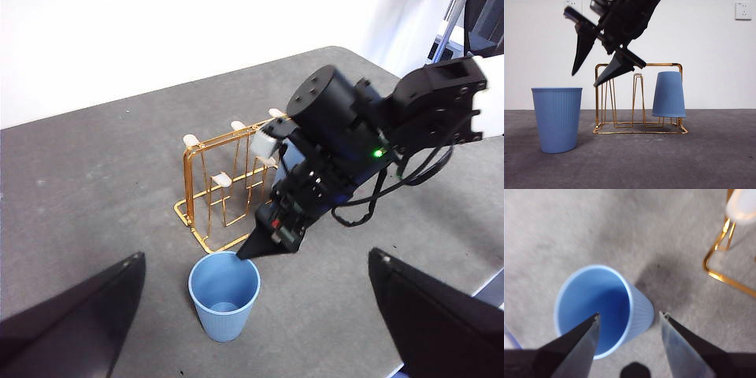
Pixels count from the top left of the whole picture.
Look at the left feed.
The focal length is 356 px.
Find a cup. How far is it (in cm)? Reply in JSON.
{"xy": [224, 295], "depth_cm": 49.2}
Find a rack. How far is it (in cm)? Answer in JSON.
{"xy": [229, 182], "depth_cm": 48.6}
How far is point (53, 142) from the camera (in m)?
0.72
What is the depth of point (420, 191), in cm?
71.5
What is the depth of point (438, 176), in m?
0.75
